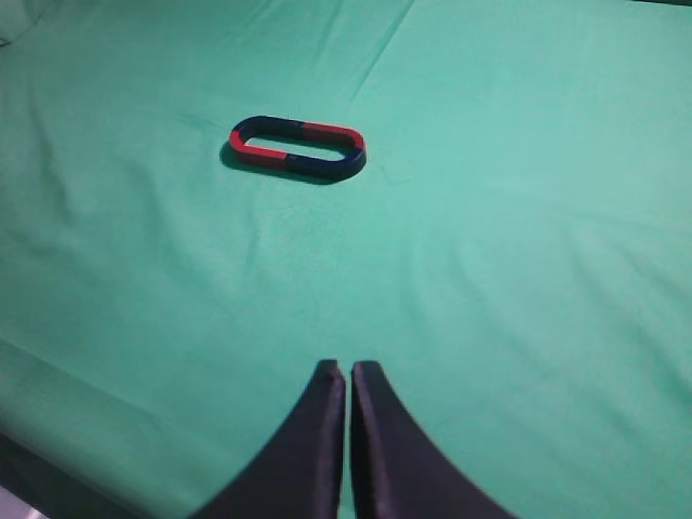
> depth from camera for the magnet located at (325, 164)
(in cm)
about 54.5 cm
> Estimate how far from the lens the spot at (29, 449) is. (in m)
about 0.398 m
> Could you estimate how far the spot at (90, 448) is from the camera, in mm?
about 396 mm
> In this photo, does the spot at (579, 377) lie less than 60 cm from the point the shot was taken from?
yes
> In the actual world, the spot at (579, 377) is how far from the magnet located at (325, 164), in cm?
about 30.3 cm
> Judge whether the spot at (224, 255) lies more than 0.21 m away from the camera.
yes
